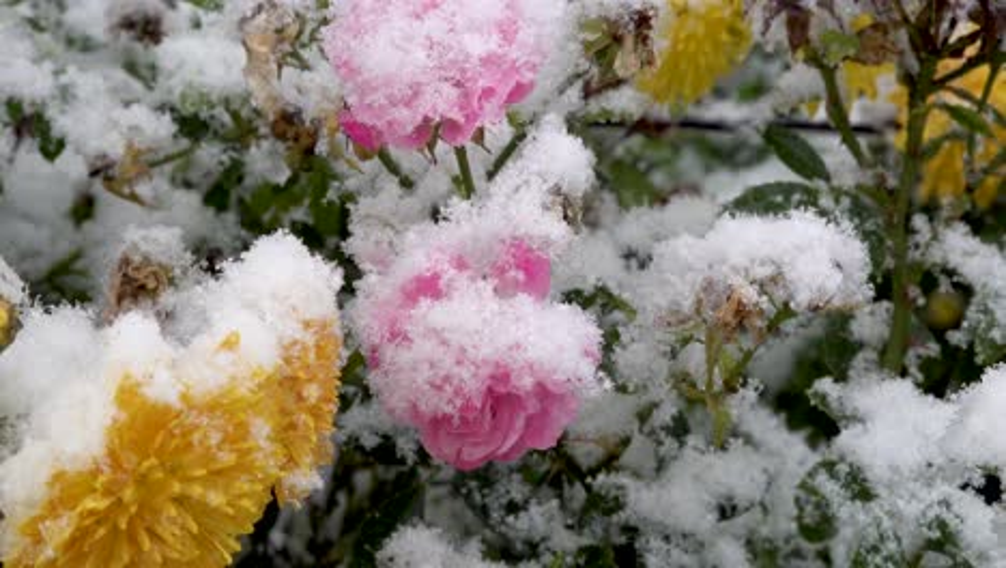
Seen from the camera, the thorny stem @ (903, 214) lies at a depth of 68.1 centimetres.
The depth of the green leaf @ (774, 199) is 68.4 centimetres.
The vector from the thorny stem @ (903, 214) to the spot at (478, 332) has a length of 19.2 centimetres.
